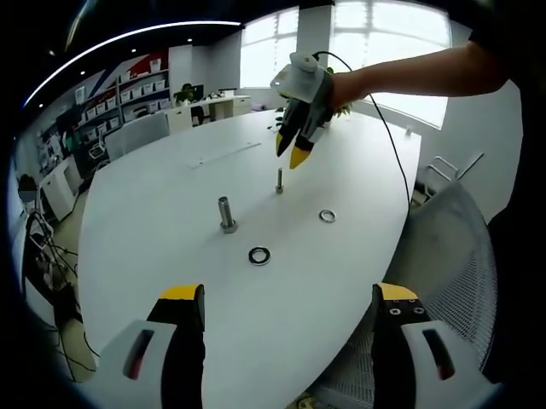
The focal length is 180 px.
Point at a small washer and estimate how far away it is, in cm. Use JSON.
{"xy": [254, 250], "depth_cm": 28.6}
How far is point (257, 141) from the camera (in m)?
0.710
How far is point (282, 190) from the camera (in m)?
0.416
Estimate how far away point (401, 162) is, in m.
0.648
